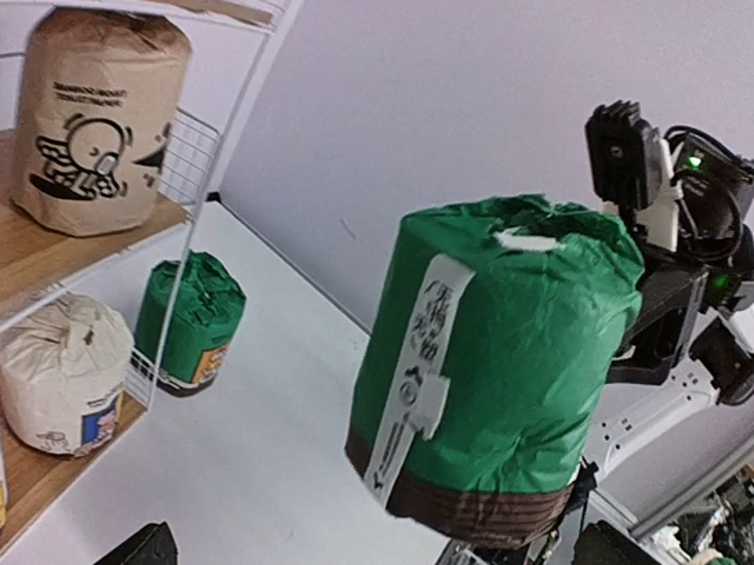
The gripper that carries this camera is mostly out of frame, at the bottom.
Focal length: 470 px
do i go right to grab the roll at 503,364? Reply YES or NO. YES
Up-down offset from the TCP line to the roll at 503,364, per the wrist camera? up 0.009 m
What is the forward (approach-axis) distance from the jaw tips to the roll at 503,364? ~0.067 m
